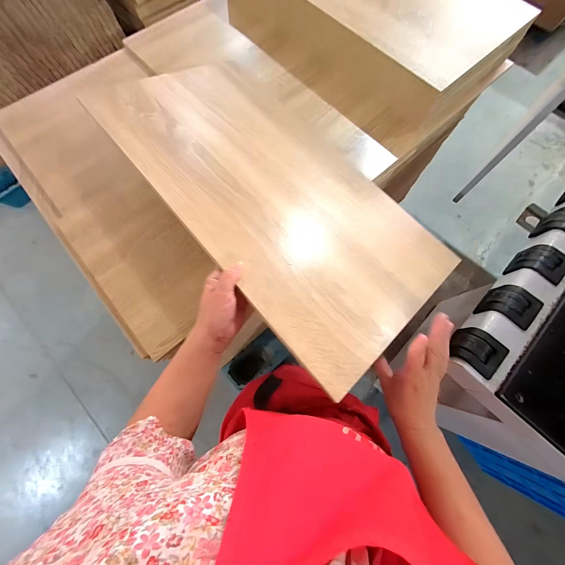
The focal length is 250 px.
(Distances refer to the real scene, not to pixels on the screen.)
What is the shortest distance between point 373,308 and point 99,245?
500mm

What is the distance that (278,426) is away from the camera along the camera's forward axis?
27.5 cm

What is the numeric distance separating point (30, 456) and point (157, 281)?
4.635 ft

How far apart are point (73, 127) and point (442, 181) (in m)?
1.784

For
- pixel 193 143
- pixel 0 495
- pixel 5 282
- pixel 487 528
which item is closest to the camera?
pixel 487 528

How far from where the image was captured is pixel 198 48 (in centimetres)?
64.5

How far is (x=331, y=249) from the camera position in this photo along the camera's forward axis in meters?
0.406

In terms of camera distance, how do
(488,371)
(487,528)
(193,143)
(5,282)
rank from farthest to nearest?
(5,282) → (193,143) → (488,371) → (487,528)

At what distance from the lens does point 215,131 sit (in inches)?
18.94

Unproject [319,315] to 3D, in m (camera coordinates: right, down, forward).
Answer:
(0.052, 0.046, 0.354)

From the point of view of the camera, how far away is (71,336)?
1.282m

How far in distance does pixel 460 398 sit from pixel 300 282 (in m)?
0.552

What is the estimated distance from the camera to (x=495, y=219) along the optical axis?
1.514m

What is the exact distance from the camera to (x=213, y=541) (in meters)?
0.158

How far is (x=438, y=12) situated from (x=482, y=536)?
0.951 metres

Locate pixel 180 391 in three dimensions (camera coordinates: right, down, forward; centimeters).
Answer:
(-13.3, 14.3, 32.9)

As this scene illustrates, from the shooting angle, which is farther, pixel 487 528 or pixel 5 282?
pixel 5 282

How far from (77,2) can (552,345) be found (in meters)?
2.435

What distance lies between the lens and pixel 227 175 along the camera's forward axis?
43.8 centimetres

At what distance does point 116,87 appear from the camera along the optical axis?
50.1 cm

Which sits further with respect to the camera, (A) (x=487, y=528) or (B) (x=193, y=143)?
(B) (x=193, y=143)

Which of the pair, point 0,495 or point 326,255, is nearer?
point 326,255

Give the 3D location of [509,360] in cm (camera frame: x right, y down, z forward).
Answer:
(34.8, 12.0, 38.8)
